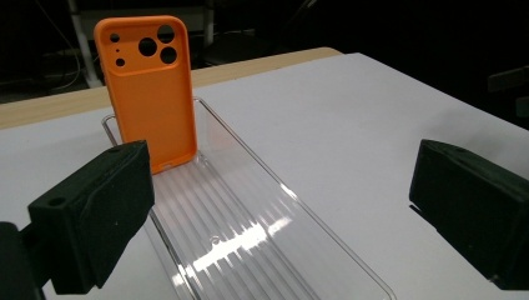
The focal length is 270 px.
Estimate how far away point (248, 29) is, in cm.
238.5
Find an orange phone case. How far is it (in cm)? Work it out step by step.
Pixel: (146, 76)
Endpoints: (139, 16), (153, 173)
Span in pixels = √((153 - 139)² + (173 - 16)²) = 158 px
Real span ≈ 15.6 cm
Distance = focal length · real span / span in pixels = 270 · 15.6 / 158 = 26.7 cm
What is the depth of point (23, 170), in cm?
27.7
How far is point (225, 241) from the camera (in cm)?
25.0
